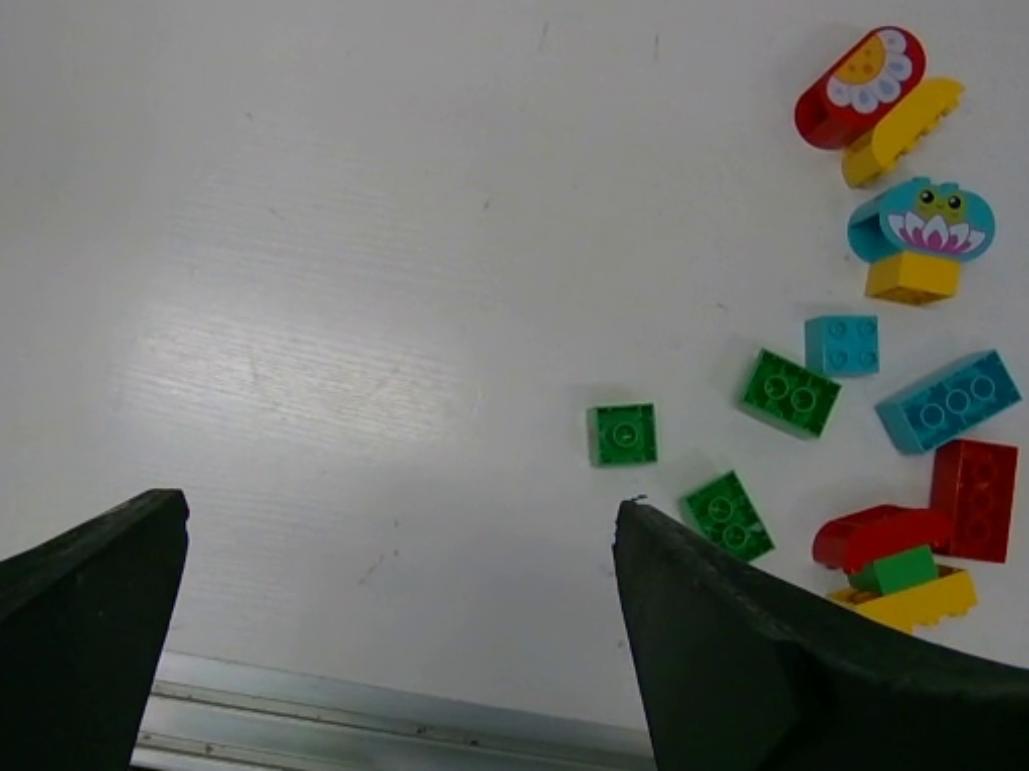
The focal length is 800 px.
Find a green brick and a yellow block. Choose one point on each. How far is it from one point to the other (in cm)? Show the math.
Green brick: at (787, 396), depth ≈ 42.3 cm
Yellow block: at (878, 150), depth ≈ 41.7 cm
Offset in the image plane ≈ 13.9 cm
Depth offset = 42.3 - 41.7 = 0.6 cm
Straight-line distance = sqrt(offset in the image plane^2 + depth offset^2) = sqrt(13.9^2 + 0.6^2) = 13.9 cm
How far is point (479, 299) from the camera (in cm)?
44.0
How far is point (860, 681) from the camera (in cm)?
6.6
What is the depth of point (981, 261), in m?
0.448
